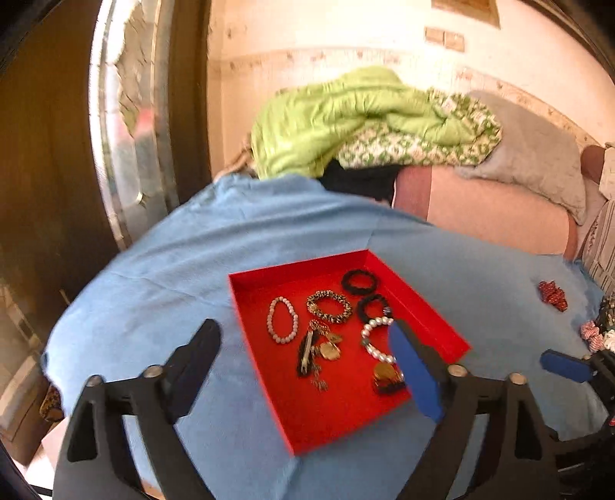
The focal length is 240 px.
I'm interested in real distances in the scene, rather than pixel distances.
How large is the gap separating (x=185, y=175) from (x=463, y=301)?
111.4 cm

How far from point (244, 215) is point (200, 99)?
30.69 inches

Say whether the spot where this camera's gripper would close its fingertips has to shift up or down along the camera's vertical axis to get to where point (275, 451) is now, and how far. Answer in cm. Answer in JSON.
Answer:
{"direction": "down", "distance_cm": 14.2}

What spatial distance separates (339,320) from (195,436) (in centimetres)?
22.1

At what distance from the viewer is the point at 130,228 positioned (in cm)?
71.5

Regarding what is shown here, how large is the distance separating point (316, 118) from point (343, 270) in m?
0.508

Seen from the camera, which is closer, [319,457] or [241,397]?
[319,457]

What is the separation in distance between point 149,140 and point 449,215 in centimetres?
109.3

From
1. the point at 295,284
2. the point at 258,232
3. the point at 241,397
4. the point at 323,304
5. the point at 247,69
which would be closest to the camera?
the point at 241,397

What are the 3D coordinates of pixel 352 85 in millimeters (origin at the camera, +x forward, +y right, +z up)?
(618, 152, 565)

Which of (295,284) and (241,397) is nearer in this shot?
(241,397)

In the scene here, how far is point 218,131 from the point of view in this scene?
39.86 inches

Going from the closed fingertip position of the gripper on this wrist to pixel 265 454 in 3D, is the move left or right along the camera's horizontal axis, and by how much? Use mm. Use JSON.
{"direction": "left", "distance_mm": 36}

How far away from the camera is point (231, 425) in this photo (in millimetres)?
177

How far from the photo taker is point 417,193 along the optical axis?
635mm

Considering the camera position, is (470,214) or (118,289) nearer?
(118,289)

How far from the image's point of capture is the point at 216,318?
11.33 inches

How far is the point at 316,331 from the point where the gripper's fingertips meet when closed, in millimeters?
161

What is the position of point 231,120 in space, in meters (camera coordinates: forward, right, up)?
(0.992, -0.370, 0.680)

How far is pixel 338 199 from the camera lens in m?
0.592

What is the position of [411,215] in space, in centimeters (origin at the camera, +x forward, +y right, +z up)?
(62.2, 30.3, 11.7)

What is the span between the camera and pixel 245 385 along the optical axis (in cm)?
21.6

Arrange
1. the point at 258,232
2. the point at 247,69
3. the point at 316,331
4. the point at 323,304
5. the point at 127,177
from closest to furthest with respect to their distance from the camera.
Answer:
the point at 316,331, the point at 323,304, the point at 258,232, the point at 127,177, the point at 247,69

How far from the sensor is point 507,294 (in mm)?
355

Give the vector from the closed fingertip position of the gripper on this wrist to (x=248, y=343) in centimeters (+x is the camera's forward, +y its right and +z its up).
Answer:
(9.2, -5.8, -5.2)

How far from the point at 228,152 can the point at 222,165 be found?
0.077 metres

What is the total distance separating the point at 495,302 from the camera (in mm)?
337
